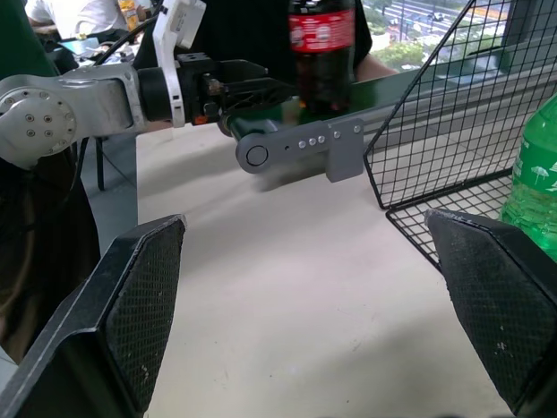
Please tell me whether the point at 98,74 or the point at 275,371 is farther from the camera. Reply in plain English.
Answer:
Looks like the point at 98,74.
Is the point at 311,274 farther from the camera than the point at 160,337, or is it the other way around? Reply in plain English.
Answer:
The point at 311,274, I'd say.
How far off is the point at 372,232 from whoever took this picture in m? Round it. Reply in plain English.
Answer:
About 0.33m.
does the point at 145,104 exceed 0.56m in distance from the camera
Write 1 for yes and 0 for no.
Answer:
0
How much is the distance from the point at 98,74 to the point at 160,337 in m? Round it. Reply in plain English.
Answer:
About 0.29m.
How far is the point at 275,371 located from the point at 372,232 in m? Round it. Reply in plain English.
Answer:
Close to 0.16m.
